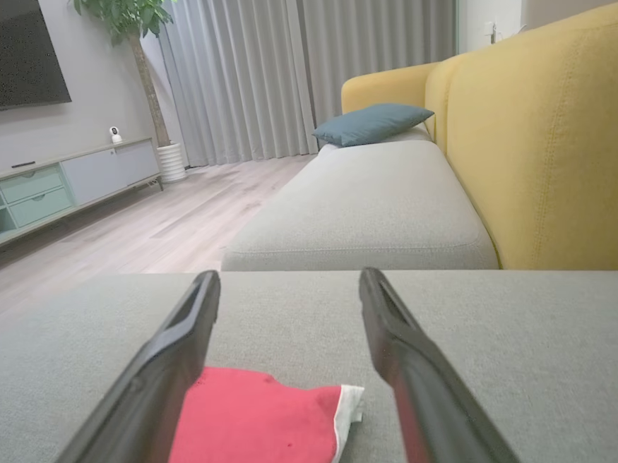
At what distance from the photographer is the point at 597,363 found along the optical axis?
29.1cm

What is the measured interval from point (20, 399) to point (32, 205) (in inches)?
88.55

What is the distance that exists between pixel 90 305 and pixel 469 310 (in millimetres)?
542

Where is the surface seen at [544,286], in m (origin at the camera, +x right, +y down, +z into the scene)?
(0.275, 0.065, 0.417)

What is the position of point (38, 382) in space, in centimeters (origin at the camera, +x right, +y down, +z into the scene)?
(-30.8, 17.2, 35.9)

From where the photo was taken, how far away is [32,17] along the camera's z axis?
233.4 cm

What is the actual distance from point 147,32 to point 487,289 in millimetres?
3850

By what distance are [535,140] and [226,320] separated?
50.9 cm

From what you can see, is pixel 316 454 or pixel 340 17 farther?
pixel 340 17

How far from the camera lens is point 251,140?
4064 mm

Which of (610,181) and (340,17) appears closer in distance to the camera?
(610,181)

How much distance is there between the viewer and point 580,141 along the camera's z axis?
0.485 metres

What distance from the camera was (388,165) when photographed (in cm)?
115.1

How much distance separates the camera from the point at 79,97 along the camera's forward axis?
2.782 metres

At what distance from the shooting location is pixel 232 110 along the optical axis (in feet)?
13.079

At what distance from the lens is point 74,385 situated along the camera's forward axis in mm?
347

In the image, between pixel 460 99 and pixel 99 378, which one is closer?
pixel 99 378

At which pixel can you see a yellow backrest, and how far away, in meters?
(595, 133), 0.475 meters
